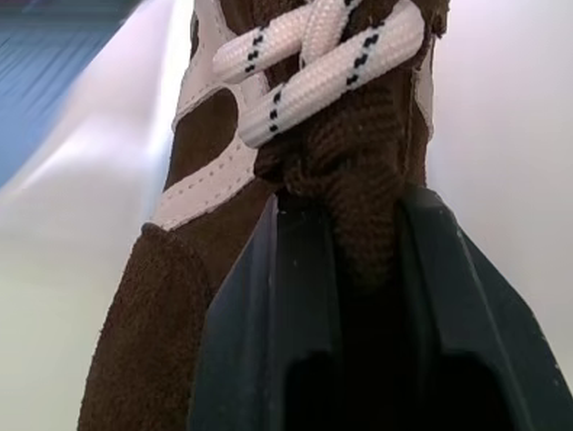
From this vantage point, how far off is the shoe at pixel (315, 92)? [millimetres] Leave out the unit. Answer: 73
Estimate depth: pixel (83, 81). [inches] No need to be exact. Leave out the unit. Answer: 14
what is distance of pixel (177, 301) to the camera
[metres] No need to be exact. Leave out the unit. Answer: 0.11
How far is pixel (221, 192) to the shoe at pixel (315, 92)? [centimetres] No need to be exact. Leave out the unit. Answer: 4
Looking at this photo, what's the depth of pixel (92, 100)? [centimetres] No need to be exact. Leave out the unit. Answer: 34
